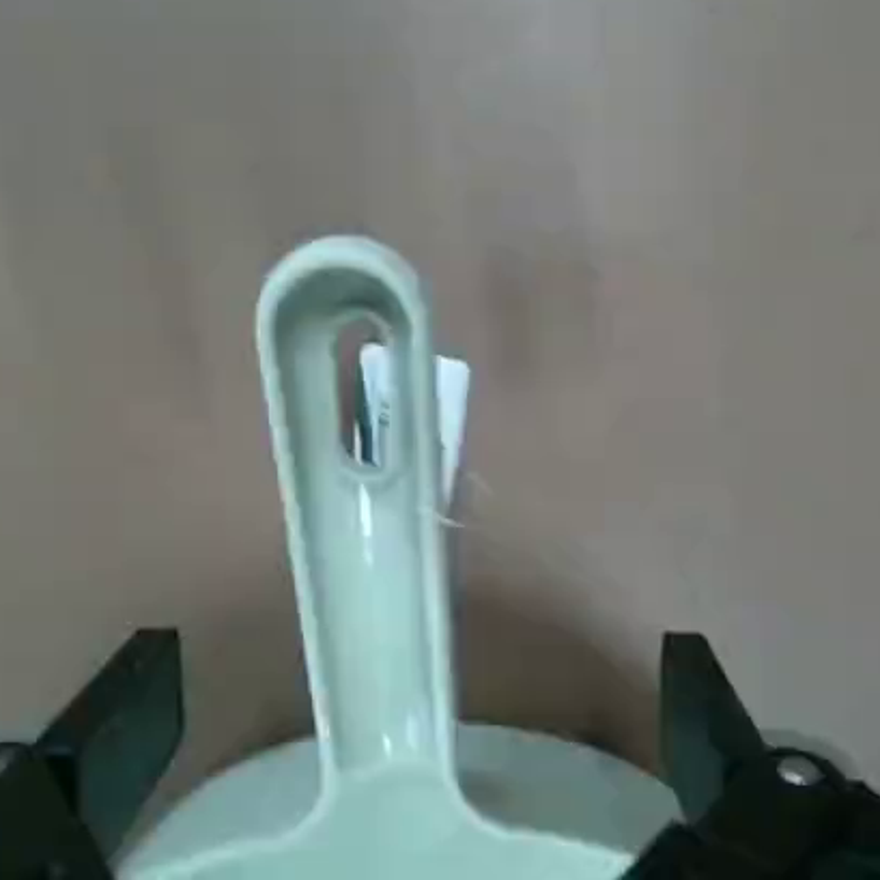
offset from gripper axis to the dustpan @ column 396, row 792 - left by 0.008 meters, down by 0.045 meters
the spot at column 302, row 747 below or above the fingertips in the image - below
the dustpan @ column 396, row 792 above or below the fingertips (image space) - below
